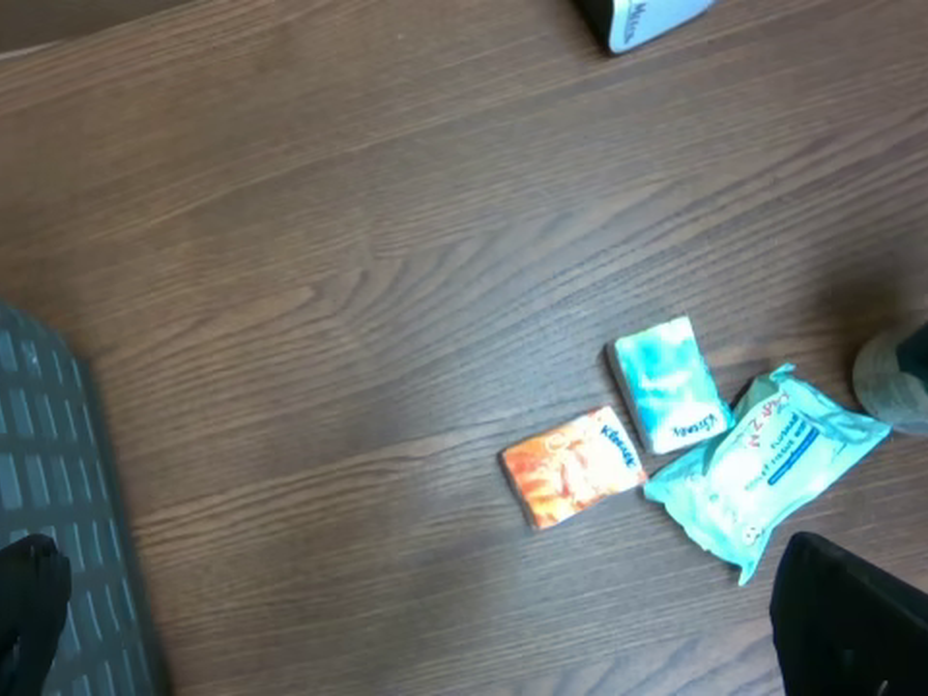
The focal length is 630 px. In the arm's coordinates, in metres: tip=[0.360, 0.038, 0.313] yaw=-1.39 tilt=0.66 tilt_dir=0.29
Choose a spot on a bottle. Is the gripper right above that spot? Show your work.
Bottle: pixel (913, 377)
Where the gripper would land: (440, 497)
Gap right in the picture ≈ 0.258 m
Gap up in the picture ≈ 0.067 m
Picture right, in the arm's axes = (cos(yaw), sin(yaw)) = (cos(-1.39), sin(-1.39)) = (0.180, -0.984)
Picture up, in the arm's axes = (-sin(yaw), cos(yaw)) = (0.984, 0.180)
Move = gap right × picture right + gap up × picture up = 0.258 × (0.180, -0.984) + 0.067 × (0.984, 0.180) = (0.112, -0.242) m
New position = tip + move = (0.360, 0.038) + (0.112, -0.242) = (0.472, -0.204) m
Length of the move = √(0.112² + (-0.242)²) = 0.267 m
Lined up (within 0.02 m)? 0.267 ≥ 0.02, so no
